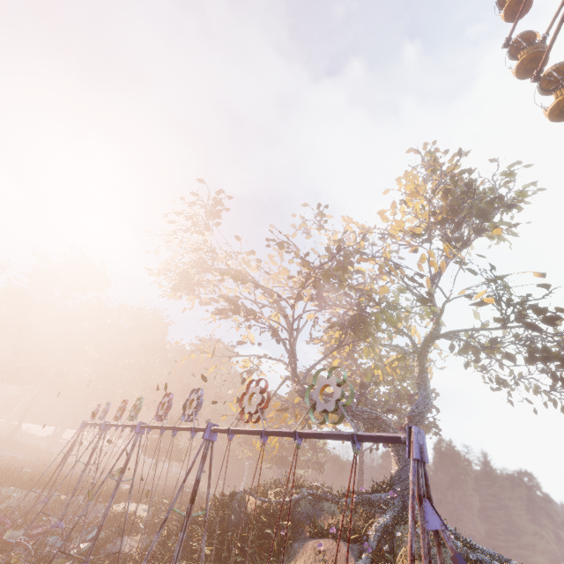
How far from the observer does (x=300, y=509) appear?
15.6 metres

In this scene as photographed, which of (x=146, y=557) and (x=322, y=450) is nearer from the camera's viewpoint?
(x=146, y=557)

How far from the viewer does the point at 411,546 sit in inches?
130

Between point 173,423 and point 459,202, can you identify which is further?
point 173,423

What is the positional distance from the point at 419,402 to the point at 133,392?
70706 mm

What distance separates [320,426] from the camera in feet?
145

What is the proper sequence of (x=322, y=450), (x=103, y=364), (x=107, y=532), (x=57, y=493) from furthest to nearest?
(x=103, y=364), (x=322, y=450), (x=57, y=493), (x=107, y=532)

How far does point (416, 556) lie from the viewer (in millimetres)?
12320

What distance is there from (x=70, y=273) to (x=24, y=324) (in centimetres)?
1808

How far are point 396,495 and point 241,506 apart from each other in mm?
8649

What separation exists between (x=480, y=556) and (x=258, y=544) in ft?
32.7

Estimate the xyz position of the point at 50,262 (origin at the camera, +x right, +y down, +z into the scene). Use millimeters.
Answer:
(-54705, -4689, 66688)

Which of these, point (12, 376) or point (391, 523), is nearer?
point (391, 523)

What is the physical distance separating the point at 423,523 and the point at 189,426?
24.3 ft

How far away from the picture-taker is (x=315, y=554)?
1201cm

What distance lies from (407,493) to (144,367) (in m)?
66.3

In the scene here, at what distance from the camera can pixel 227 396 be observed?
60938 mm

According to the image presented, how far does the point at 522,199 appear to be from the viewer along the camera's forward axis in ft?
79.2

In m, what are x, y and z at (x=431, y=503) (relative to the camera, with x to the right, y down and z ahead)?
(1.97, 2.92, 3.71)

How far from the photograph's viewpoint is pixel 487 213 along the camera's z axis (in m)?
23.6

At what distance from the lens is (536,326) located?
1661 cm

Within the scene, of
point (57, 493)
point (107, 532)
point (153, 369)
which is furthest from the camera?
point (153, 369)

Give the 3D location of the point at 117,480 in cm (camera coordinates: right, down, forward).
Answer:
(-643, 778, 1104)
